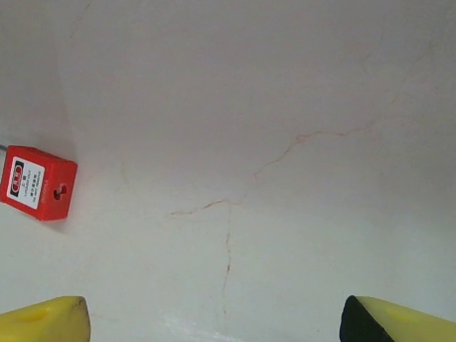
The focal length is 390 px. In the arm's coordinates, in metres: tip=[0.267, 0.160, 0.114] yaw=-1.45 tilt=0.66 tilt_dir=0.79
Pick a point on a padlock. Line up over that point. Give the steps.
Padlock: at (36, 184)
Spot straight below the gripper: (309, 254)
Error right in the picture ≈ -0.163 m
Error up in the picture ≈ 0.033 m
Picture right, in the arm's axes = (cos(yaw), sin(yaw)) = (cos(-1.45), sin(-1.45)) = (0.121, -0.993)
Picture up, in the arm's axes = (-sin(yaw), cos(yaw)) = (0.993, 0.121)
Move = error right * picture right + error up * picture up = -0.163 * (0.121, -0.993) + 0.033 * (0.993, 0.121) = (0.013, 0.166) m
Target = tip + move = (0.267, 0.160) + (0.013, 0.166) = (0.280, 0.326) m
Length of the move = sqrt(0.013^2 + 0.166^2) = 0.167 m
Already lined up (within 0.02 m)? 0.167 >= 0.02, so no
